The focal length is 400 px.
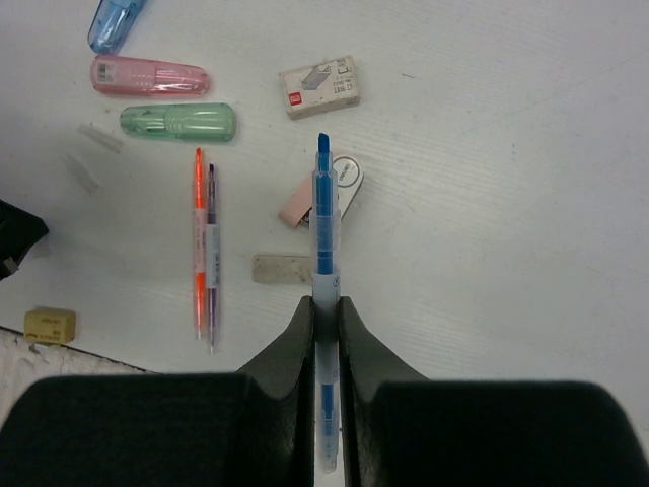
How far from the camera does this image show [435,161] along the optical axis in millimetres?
297

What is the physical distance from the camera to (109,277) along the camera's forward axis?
31.0 cm

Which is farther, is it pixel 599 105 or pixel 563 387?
pixel 599 105

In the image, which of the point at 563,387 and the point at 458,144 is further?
the point at 458,144

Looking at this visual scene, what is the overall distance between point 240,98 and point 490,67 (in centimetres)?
18.7

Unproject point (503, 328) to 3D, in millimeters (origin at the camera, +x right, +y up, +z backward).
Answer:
(131, -60, -303)

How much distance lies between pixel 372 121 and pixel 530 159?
0.12 meters

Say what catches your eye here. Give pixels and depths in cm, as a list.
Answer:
- block eraser (49, 323): 30.2 cm
- paired pens (204, 244): 30.2 cm
- box (319, 86): 28.1 cm
- flat eraser (282, 268): 29.6 cm

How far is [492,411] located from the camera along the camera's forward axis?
32 mm

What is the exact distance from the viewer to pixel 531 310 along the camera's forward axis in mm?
302

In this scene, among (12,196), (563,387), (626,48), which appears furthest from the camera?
(12,196)

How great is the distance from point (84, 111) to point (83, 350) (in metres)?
0.19

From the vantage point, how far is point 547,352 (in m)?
0.30

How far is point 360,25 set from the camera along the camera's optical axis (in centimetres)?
29.3

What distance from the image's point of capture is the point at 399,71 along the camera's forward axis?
0.964 ft

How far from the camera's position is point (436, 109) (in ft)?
0.97

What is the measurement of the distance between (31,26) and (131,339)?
25.0 cm

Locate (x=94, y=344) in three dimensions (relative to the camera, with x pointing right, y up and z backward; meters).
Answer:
(-0.189, -0.075, -0.314)
